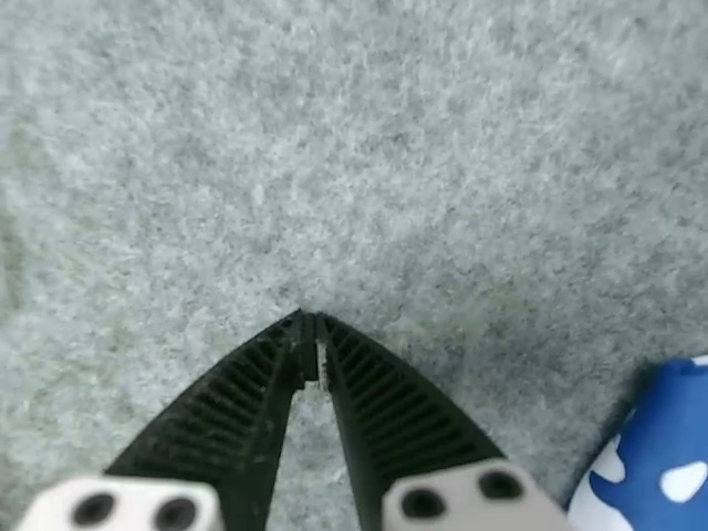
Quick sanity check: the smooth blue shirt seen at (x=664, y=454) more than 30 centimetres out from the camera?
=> No
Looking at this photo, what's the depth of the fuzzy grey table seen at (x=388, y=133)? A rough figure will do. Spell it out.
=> Ten centimetres
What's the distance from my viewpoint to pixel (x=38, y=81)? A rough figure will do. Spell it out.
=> Ten centimetres
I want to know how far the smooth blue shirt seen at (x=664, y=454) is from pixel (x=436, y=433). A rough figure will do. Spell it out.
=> Six centimetres
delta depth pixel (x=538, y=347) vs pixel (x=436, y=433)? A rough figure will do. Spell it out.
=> Three centimetres
